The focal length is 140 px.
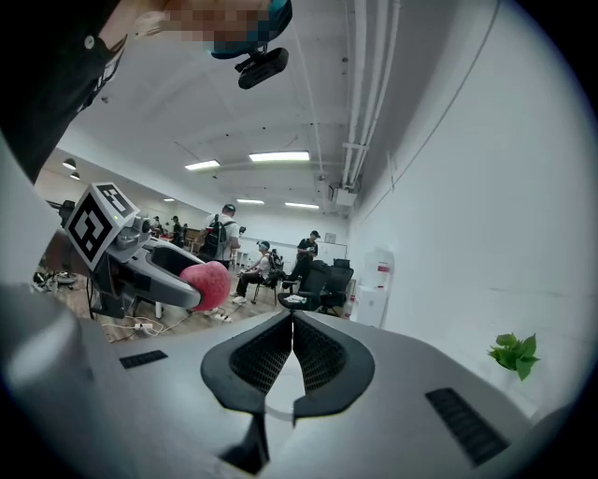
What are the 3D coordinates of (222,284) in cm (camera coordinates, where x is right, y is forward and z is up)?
(-9.9, 17.1, -6.1)

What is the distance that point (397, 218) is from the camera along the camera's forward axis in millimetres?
1394

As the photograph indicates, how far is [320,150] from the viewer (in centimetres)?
286.4

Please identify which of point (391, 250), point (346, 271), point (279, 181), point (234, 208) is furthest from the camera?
point (279, 181)

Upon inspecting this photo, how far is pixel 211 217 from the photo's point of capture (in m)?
1.829

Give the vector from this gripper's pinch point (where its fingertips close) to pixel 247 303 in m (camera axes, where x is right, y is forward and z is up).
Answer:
(-0.928, 2.320, -1.149)

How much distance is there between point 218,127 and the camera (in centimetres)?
241.2

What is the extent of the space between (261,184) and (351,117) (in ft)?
12.176

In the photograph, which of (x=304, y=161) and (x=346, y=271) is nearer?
(x=346, y=271)

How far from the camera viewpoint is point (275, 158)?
2422 mm

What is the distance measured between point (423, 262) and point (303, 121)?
9.438 feet

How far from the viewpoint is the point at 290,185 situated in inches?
171.04

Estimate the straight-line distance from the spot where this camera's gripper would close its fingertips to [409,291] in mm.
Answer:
1299

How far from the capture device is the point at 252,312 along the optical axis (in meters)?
2.126

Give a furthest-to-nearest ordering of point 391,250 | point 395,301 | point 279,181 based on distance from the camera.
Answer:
1. point 279,181
2. point 391,250
3. point 395,301

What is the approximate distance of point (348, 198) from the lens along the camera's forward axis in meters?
3.670

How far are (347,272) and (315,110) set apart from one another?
292.7 centimetres

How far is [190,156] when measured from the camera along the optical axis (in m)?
3.314

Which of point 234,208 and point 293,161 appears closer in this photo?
point 234,208

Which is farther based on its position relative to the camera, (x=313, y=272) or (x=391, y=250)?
(x=313, y=272)

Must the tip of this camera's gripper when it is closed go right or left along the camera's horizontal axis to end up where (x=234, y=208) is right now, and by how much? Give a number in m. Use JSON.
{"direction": "left", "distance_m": 0.974}

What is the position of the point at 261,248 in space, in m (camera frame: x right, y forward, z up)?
(-0.713, 2.739, -0.182)

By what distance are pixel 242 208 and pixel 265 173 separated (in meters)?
1.705

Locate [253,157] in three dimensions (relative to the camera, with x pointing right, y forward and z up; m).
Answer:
(-0.842, 2.452, 1.580)

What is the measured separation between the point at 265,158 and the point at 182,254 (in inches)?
109.05

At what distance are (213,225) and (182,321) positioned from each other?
1.296 meters

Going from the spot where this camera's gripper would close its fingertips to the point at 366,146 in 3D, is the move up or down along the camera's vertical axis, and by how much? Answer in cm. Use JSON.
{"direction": "up", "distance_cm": 137.0}
